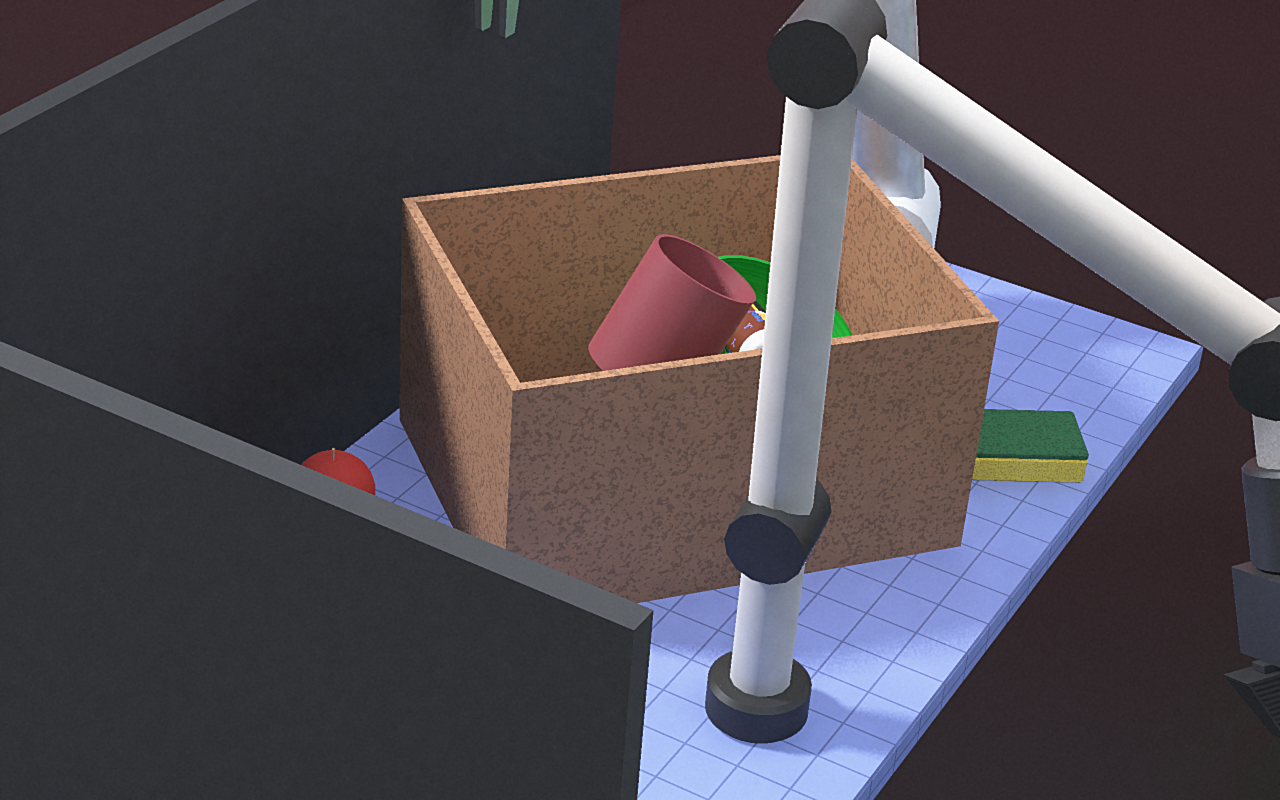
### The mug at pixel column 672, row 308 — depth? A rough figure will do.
~1.8 m

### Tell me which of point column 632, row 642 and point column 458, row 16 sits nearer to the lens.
Point column 632, row 642

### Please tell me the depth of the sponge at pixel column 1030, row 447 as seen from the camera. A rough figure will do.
~2.1 m

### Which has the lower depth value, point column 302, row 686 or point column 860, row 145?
Point column 302, row 686

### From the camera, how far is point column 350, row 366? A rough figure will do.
~2.2 m

